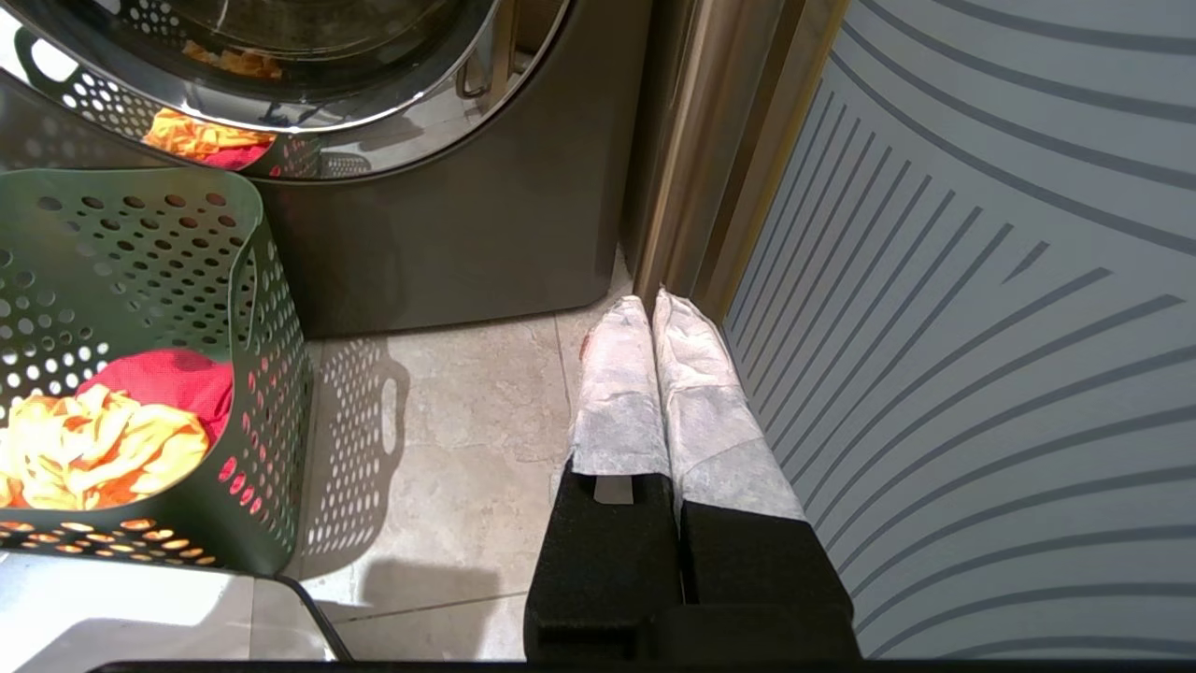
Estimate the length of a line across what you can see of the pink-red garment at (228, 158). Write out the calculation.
Physical span ~ 6.0 cm
Edge pixels: (204, 162), (261, 155)
Apparent span = sqrt((261 - 204)**2 + (162 - 155)**2) = 57 px
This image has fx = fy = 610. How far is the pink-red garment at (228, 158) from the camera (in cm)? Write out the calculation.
Distance = focal length * physical span / apparent span = 610 * 6.0 / 57 = 64.2 cm
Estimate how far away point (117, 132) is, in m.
0.566
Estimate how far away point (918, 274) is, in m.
0.202
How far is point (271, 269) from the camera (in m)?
0.636
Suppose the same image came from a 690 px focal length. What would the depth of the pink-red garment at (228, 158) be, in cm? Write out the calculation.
Distance = focal length * physical span / apparent span = 690 * 6.0 / 57 = 72.6 cm
